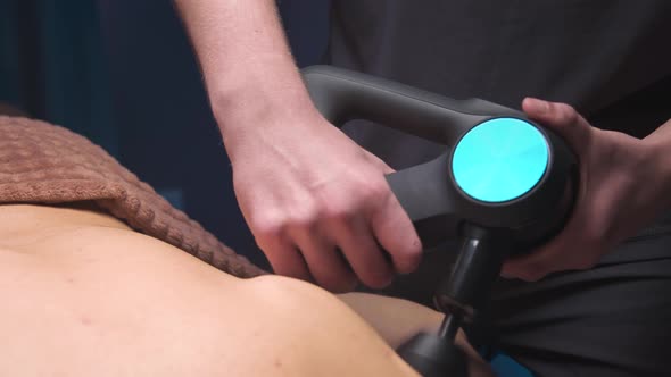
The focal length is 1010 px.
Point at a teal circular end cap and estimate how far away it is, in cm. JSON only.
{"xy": [499, 159], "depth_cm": 58.5}
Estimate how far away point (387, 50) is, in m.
0.883
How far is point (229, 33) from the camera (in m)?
0.716
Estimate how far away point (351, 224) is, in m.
0.598
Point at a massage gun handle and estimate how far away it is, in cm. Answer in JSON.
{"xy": [394, 105], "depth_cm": 64.9}
